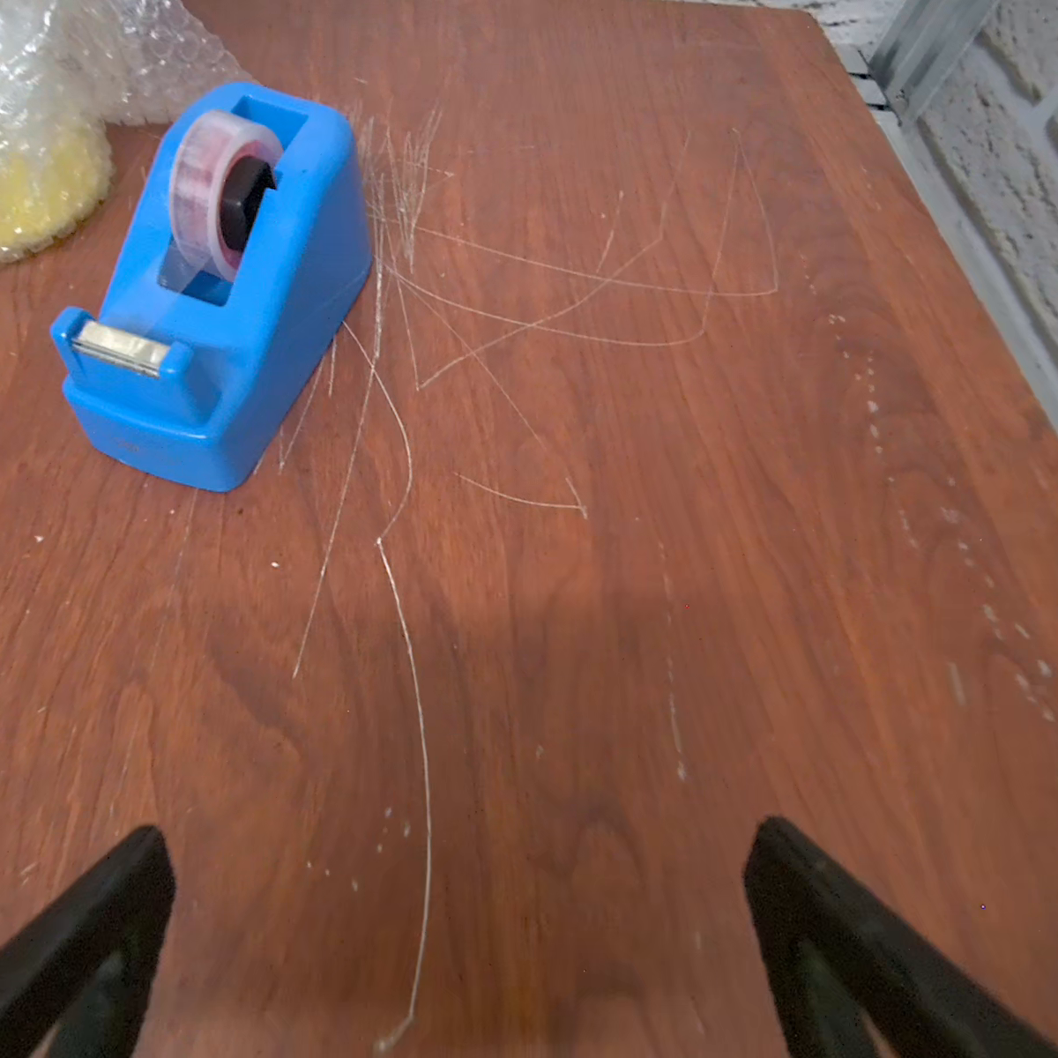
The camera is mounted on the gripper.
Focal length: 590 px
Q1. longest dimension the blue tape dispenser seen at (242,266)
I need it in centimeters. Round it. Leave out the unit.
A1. 12

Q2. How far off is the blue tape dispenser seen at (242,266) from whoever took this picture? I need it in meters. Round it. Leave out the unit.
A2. 0.17

